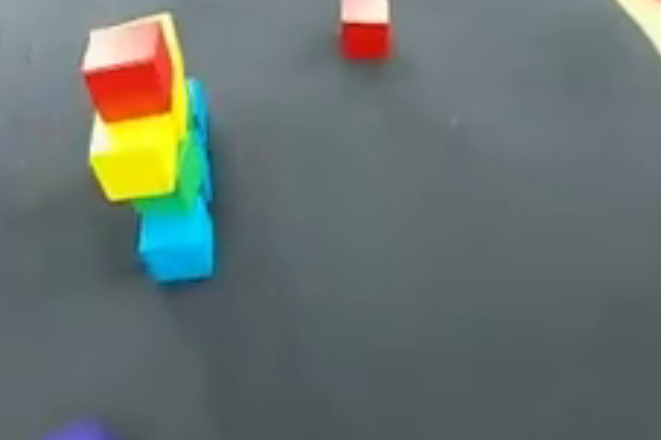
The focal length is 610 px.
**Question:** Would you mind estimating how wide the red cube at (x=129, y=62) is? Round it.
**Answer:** That'd be about 3cm.

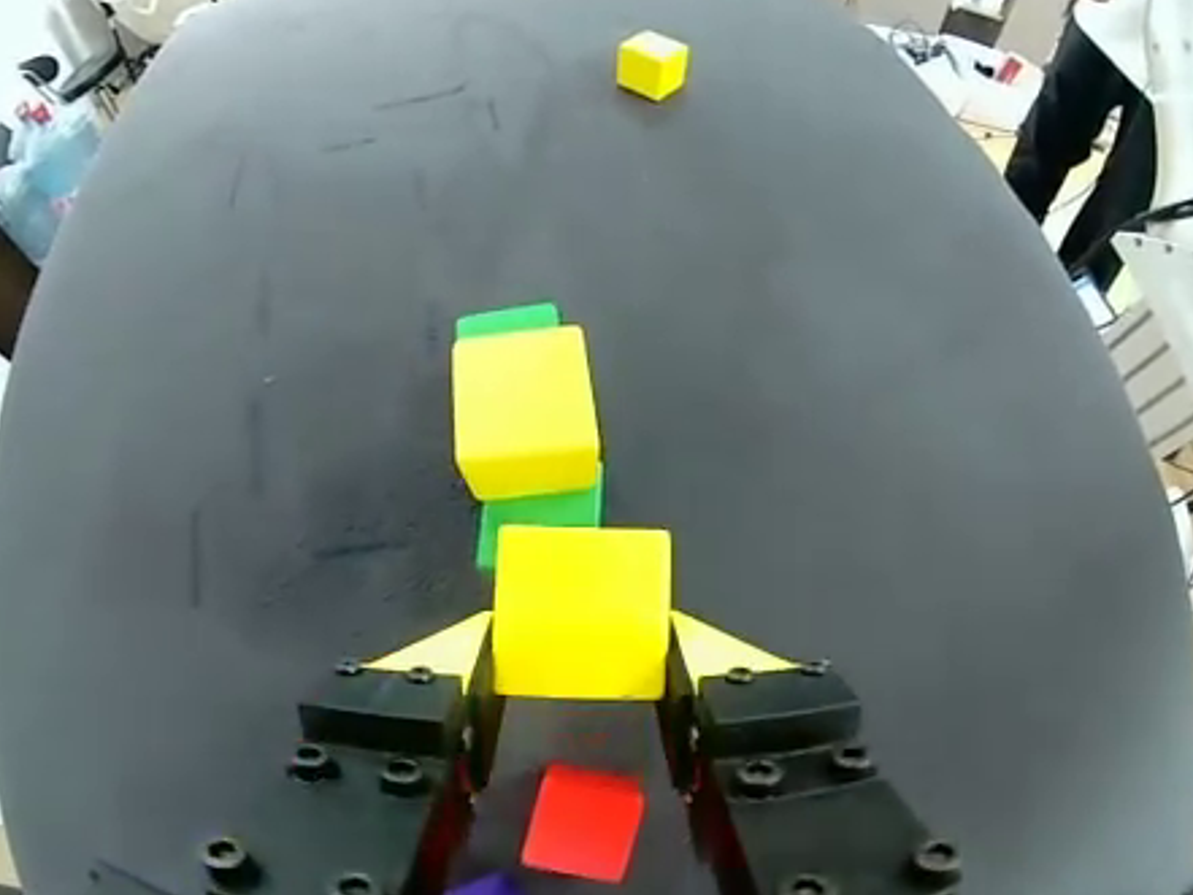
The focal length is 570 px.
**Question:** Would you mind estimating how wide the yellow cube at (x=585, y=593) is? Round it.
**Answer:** That'd be about 3cm.

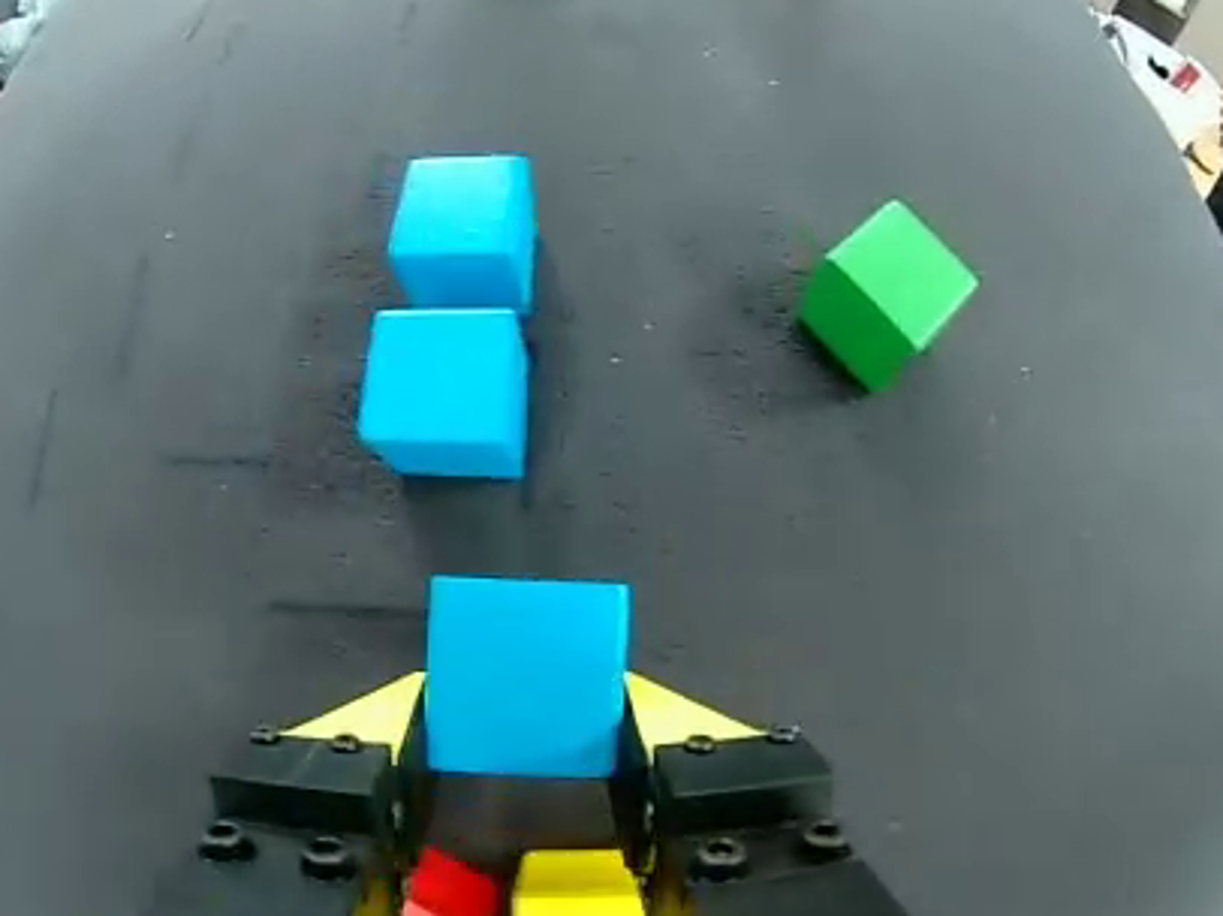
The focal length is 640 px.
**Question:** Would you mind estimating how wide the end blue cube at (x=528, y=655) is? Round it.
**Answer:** That'd be about 3cm.

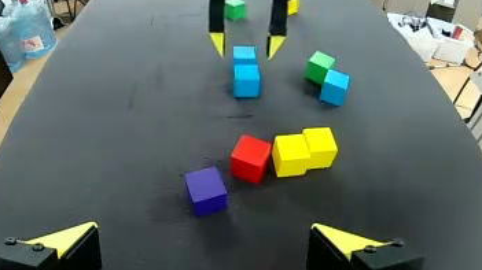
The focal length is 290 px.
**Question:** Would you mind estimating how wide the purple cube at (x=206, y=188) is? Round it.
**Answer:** That'd be about 3cm.

